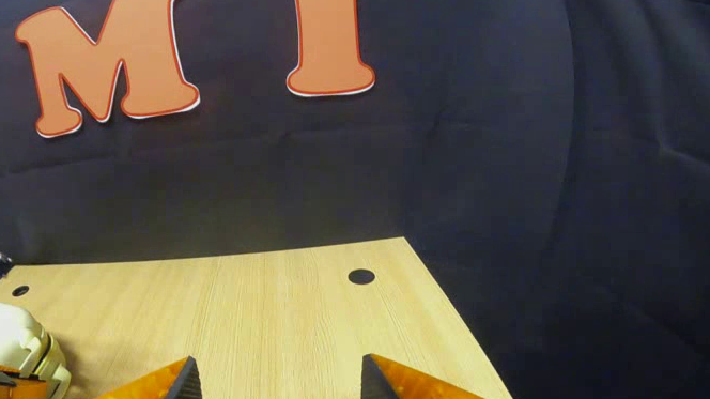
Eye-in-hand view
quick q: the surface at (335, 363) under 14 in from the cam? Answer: Nope
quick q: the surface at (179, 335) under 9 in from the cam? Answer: Nope
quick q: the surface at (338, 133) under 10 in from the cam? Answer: Nope
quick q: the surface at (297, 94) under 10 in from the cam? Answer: Nope
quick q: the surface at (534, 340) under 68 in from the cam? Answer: Yep
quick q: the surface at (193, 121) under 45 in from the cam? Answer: Yep
